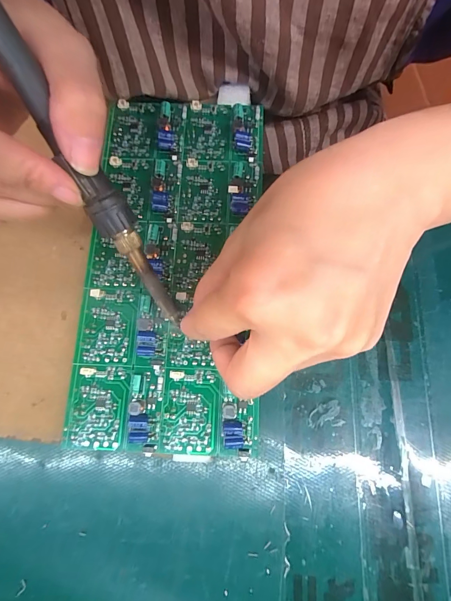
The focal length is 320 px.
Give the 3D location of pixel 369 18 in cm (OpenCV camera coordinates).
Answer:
(8.3, -16.3, 18.6)

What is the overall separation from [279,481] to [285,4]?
0.27 metres

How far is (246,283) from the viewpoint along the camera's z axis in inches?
4.29

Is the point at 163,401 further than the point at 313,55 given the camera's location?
No

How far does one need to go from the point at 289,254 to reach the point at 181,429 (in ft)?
0.39

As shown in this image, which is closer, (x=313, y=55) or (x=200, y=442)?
(x=200, y=442)

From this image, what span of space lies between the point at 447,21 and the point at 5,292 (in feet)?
1.14

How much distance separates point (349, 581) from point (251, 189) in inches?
9.13

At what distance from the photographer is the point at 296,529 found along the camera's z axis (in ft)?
0.58

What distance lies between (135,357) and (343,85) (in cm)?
23.6

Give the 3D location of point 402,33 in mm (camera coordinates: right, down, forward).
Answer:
(112, -169, 204)

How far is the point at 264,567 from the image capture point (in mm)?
174

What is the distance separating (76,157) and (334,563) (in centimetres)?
23.7

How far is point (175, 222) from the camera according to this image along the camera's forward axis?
0.21 metres

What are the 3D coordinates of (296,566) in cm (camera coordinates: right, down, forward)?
(3.8, 14.3, 17.4)

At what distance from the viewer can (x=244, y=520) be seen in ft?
0.59

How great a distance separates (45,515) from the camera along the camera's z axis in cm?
18.3

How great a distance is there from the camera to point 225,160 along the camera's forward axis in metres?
0.22

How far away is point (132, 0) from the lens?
0.638 ft

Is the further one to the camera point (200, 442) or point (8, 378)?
point (8, 378)

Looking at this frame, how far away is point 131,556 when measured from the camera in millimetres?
178
